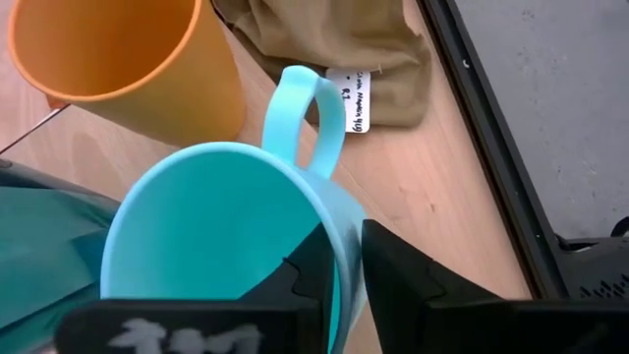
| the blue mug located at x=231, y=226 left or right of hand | Left. |
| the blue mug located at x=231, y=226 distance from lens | 15.2cm. |
